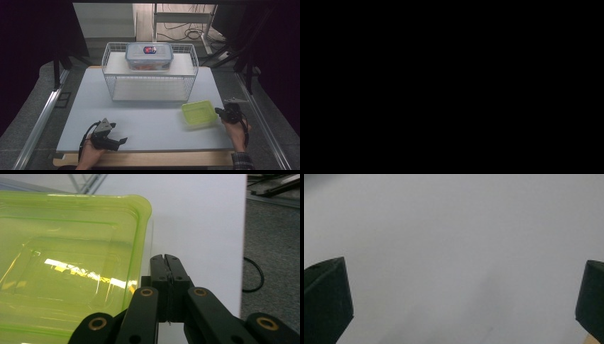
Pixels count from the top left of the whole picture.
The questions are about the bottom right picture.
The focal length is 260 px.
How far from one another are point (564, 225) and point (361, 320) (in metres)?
0.160

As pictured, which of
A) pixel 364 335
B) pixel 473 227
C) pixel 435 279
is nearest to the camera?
pixel 364 335

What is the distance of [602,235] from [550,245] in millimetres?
47

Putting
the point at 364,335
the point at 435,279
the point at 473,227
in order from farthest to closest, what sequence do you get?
the point at 473,227 > the point at 435,279 > the point at 364,335

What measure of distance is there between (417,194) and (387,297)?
89mm

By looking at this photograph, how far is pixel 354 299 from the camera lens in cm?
13.8

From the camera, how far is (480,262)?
16.6cm

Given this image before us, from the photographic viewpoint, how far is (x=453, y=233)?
0.178m

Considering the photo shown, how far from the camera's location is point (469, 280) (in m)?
0.157

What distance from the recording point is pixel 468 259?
0.166 metres

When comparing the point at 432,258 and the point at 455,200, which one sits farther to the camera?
the point at 455,200

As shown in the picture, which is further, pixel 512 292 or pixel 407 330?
pixel 512 292

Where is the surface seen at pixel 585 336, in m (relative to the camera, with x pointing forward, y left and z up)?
(0.146, -0.076, -0.044)

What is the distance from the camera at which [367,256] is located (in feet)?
0.510

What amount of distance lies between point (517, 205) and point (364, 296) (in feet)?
0.437

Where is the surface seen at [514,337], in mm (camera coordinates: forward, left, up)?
(139, -33, -43)

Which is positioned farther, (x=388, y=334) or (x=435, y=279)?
(x=435, y=279)

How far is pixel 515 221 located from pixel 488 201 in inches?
1.05

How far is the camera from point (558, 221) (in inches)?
7.88

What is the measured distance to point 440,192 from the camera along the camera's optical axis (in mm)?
200

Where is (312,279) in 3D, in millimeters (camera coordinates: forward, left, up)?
(77, 44, -6)

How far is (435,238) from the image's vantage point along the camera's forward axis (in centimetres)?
17.2
